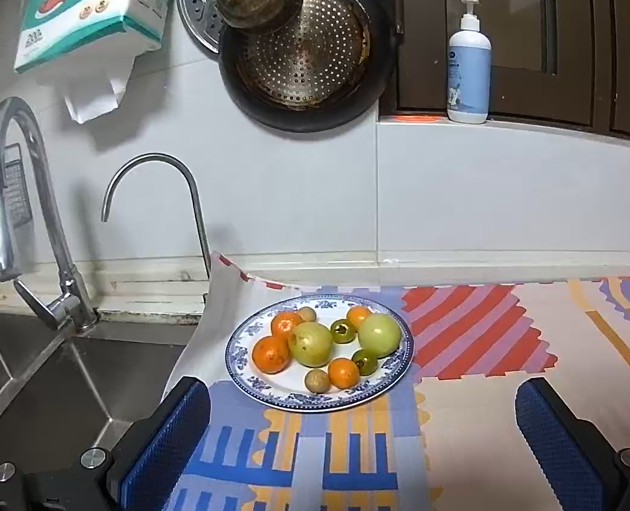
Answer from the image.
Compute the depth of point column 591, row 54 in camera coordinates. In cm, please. 41.6
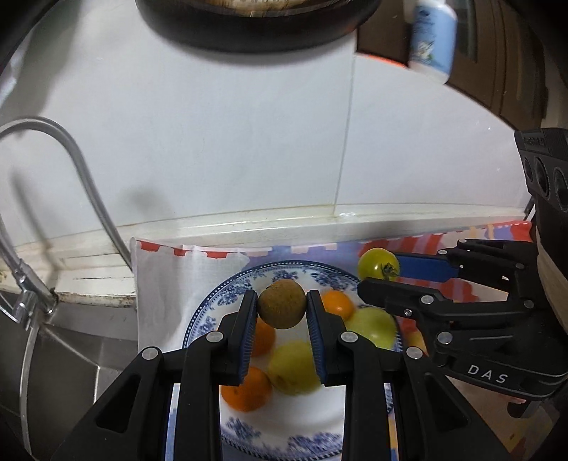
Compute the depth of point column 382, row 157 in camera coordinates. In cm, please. 22.7
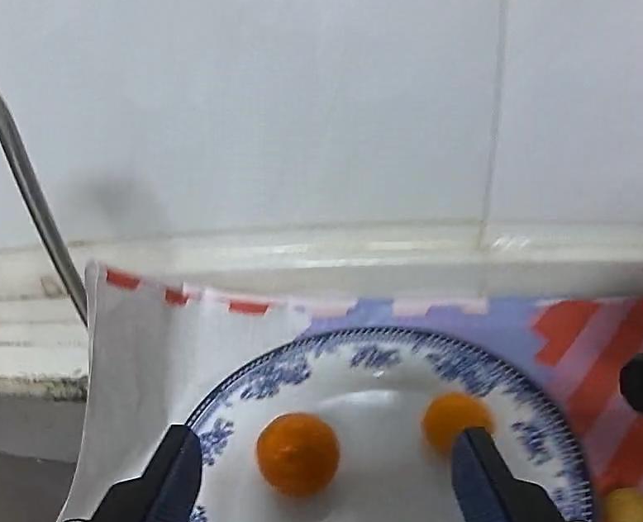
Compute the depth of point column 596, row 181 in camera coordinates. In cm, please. 28.4
